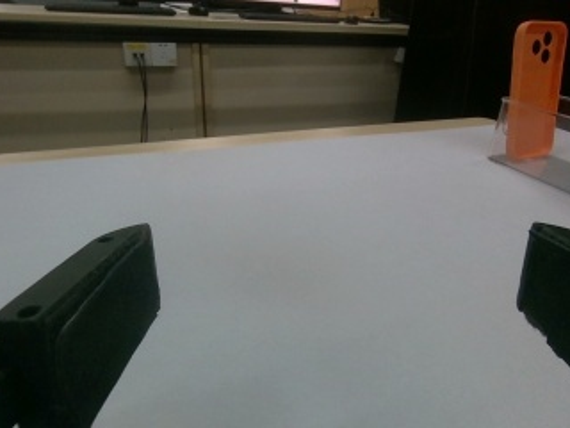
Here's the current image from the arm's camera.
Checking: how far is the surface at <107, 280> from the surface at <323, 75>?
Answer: 1.70 m.
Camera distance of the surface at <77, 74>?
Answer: 1.28 m.
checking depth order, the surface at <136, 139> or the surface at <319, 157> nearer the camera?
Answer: The surface at <319, 157>.
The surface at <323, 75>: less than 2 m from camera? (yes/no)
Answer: Yes.
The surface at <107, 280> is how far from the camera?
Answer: 0.07 m.
